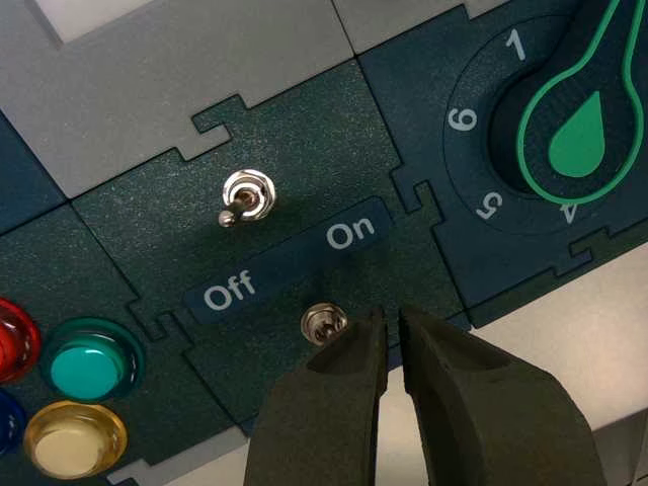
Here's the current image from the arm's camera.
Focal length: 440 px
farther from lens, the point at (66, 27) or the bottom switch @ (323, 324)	bottom switch @ (323, 324)
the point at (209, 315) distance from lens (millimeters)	155
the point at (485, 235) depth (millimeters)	154
